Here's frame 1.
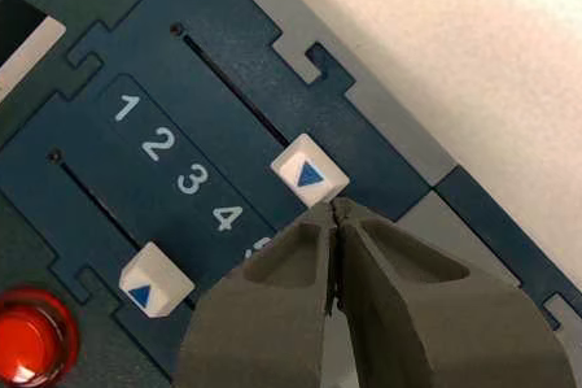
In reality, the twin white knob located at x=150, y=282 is 0.7in wide.
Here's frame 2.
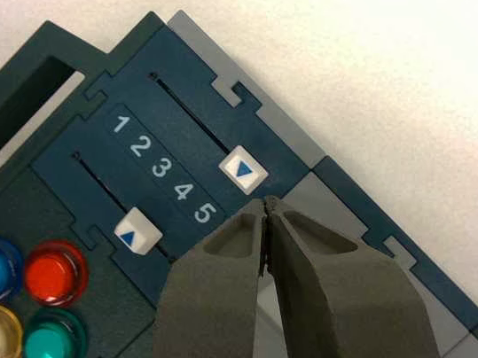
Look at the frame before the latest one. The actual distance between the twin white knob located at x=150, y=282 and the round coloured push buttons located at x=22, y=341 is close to 2.0in.
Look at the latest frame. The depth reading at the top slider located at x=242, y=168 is 6.6in.
